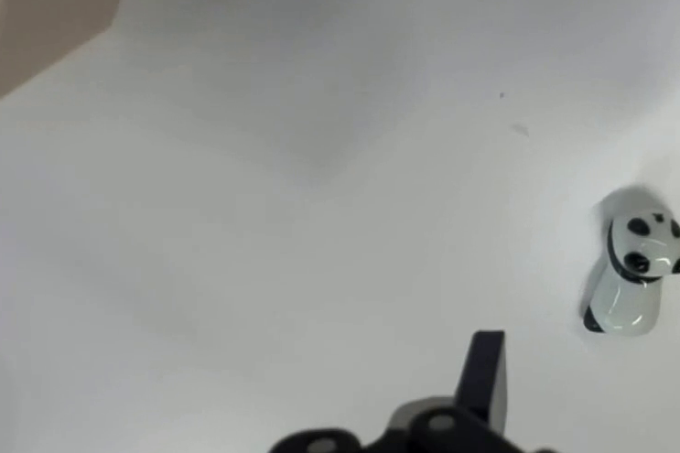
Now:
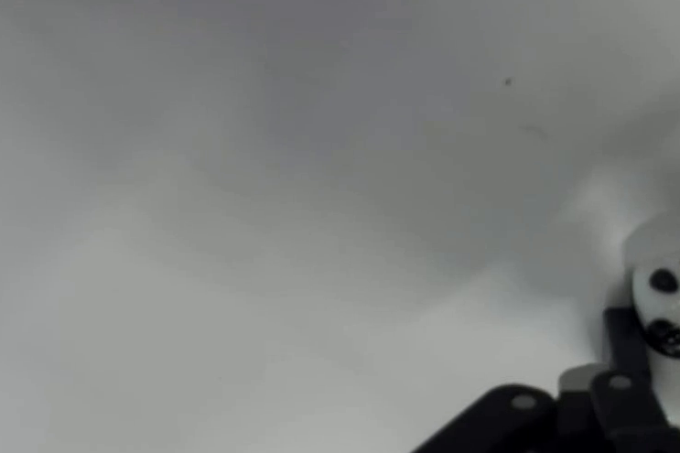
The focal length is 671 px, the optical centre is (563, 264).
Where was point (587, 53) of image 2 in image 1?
[564, 77]
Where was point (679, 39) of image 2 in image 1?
[626, 69]
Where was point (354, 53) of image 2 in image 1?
[404, 76]
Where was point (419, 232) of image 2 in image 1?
[441, 201]
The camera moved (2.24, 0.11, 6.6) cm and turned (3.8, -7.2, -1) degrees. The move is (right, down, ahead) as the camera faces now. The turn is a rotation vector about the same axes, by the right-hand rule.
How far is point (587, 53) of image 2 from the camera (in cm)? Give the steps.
Same point in image 1: (564, 77)
Lens distortion: small
Without the rotation = (564, 77) rotated by (-3.8, 7.2, 1) degrees = (651, 124)
Disparity in y = 124 - 53 = 71 px
Pixels from centre = 124 - 264 = -140 px
Depth = (focal length * move down - pixels from centre * move ahead) / disparity = (671 * 0.11 - (-140) * 6.6) / 71 = (73.81 - (-924)) / 71 = 997.81 / 71 = 14.1 cm
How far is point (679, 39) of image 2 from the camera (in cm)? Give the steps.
Same point in image 1: (626, 69)
Lens distortion: small
Without the rotation = (626, 69) rotated by (-3.8, 7.2, 1) degrees = (714, 115)
Disparity in y = 115 - 39 = 76 px
Pixels from centre = 115 - 264 = -149 px
Depth = (focal length * move down - pixels from centre * move ahead) / disparity = (671 * 0.11 - (-149) * 6.6) / 76 = (73.81 - (-983.4)) / 76 = 1057.21 / 76 = 13.9 cm
